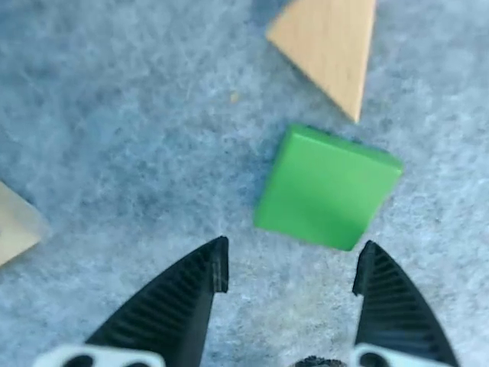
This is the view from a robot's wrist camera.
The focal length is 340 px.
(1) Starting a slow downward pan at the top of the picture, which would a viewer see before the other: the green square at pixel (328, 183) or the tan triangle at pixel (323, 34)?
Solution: the tan triangle
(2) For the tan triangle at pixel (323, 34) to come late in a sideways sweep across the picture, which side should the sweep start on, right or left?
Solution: left
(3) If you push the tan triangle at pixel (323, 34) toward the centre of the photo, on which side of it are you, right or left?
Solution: right
